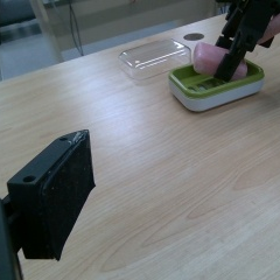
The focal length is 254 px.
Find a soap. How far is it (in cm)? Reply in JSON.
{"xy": [208, 56], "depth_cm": 36.1}
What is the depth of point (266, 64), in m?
0.460
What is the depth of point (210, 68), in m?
0.365
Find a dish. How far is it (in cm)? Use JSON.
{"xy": [215, 90], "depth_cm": 35.3}
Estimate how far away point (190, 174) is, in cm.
28.8
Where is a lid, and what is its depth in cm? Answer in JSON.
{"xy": [154, 56], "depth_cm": 49.2}
